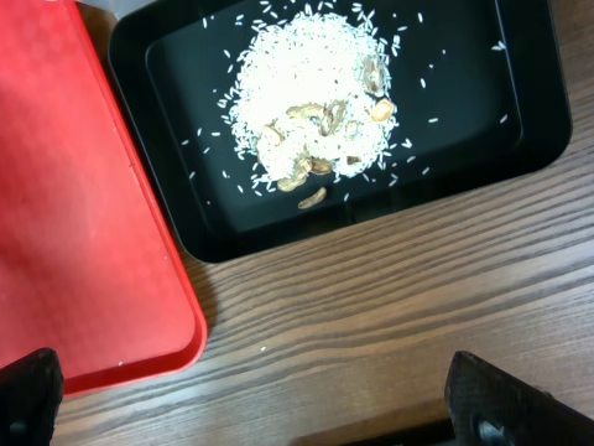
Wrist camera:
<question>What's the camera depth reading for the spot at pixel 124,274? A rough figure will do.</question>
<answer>35 cm</answer>
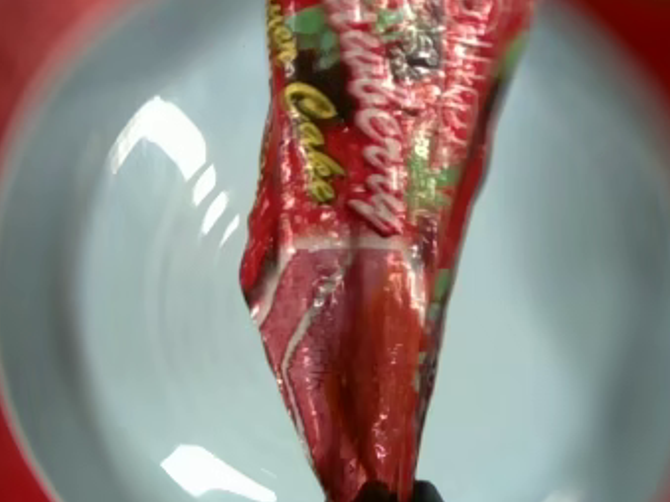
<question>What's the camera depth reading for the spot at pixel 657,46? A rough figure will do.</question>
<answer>14 cm</answer>
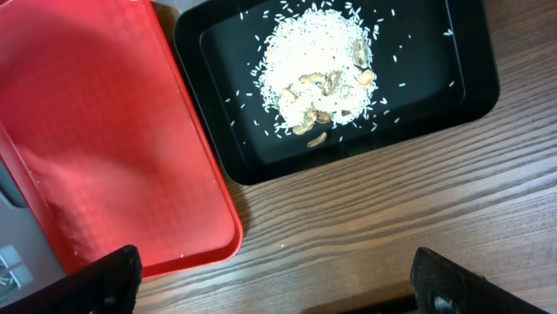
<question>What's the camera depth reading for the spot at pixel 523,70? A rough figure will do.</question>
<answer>27 cm</answer>
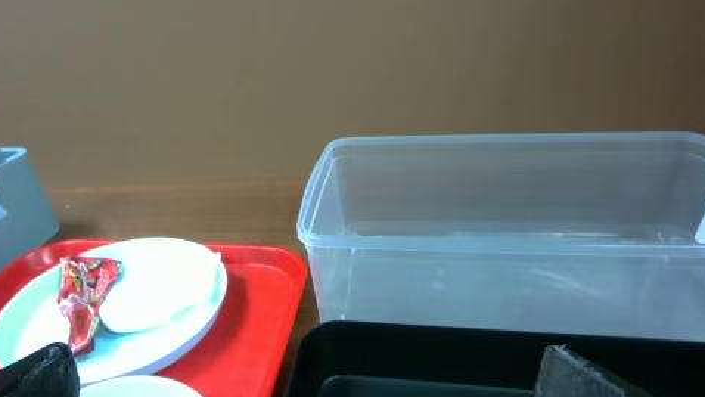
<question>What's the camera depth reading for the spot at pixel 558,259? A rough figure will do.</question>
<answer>29 cm</answer>
